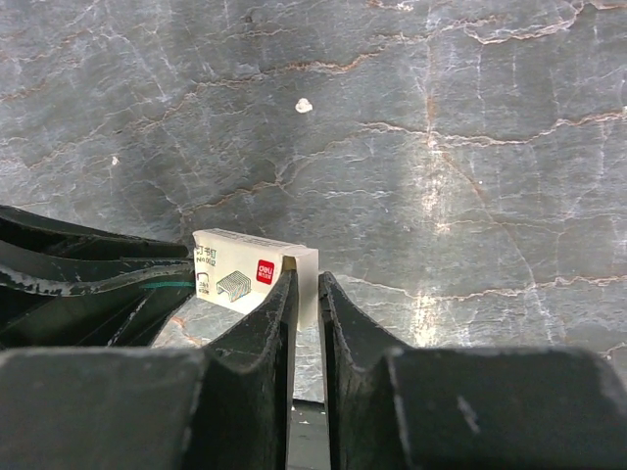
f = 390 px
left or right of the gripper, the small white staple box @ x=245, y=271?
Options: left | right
left

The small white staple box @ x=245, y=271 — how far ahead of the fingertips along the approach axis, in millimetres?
6 mm

